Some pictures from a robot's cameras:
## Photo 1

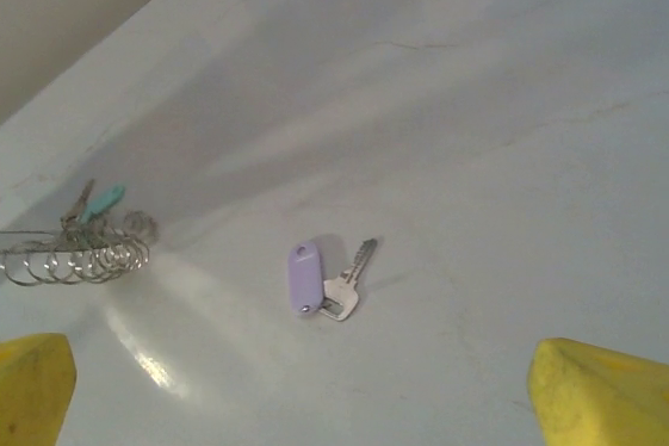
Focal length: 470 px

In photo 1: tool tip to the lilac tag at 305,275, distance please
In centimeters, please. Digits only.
18.1

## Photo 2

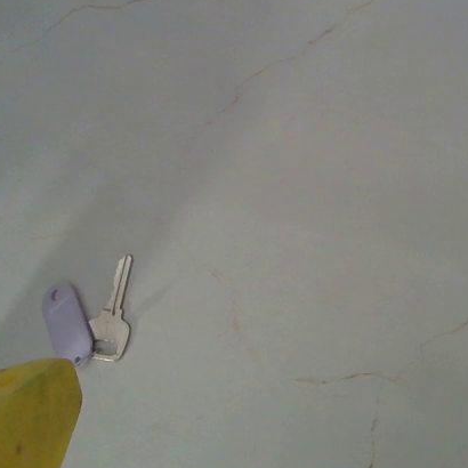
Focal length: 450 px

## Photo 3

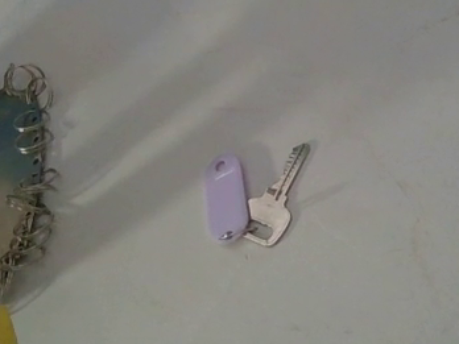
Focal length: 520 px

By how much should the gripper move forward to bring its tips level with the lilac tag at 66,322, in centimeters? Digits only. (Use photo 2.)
10.9

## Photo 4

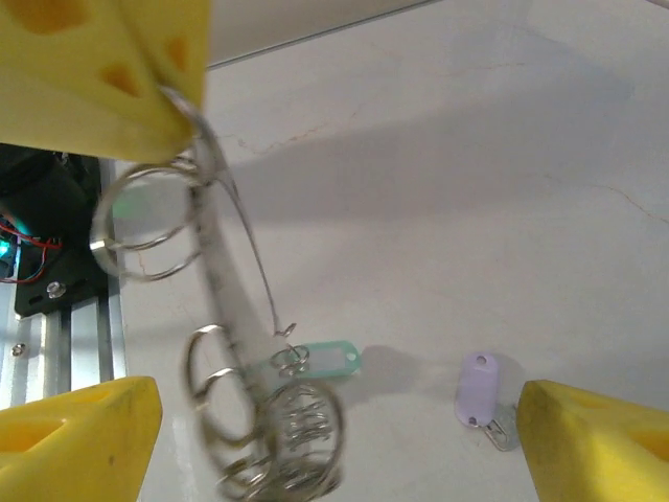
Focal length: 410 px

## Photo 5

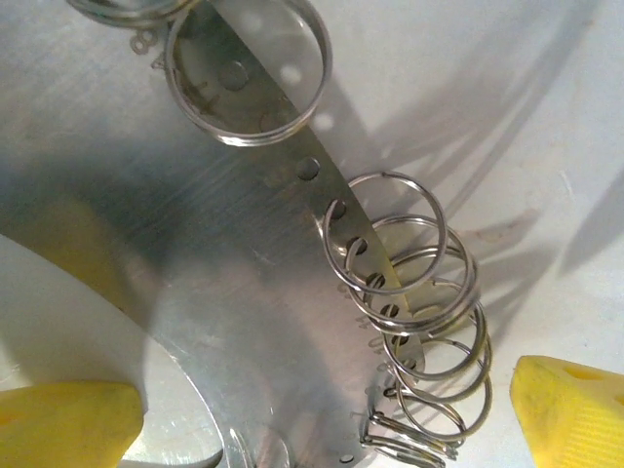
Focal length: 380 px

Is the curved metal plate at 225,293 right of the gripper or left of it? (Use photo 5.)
left

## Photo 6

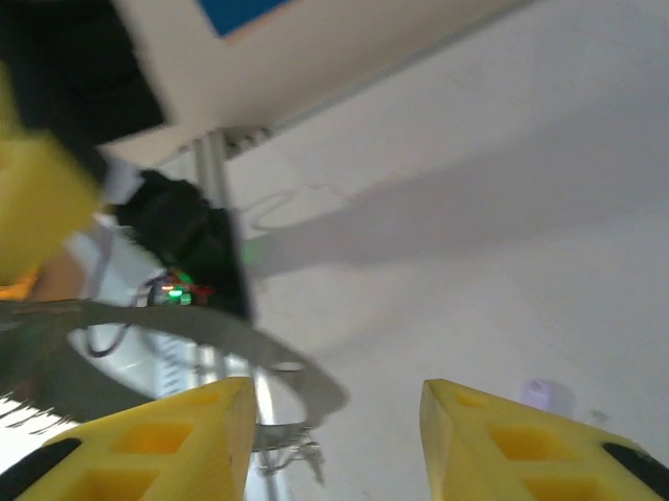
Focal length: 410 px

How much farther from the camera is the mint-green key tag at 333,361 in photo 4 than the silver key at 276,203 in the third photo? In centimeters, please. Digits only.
3.9

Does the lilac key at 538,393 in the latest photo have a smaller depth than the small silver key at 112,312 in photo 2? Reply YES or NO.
NO.

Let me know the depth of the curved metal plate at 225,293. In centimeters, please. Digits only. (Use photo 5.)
7.5

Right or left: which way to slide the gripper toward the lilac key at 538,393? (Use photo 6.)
right

